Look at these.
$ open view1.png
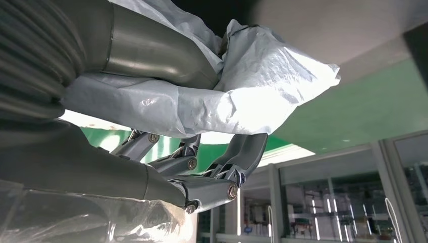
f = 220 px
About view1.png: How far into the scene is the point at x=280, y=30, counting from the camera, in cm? 21.5 cm.
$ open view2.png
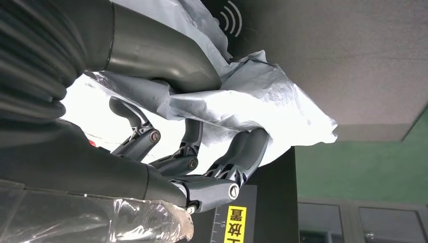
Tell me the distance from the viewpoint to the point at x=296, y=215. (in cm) 23.9 cm.
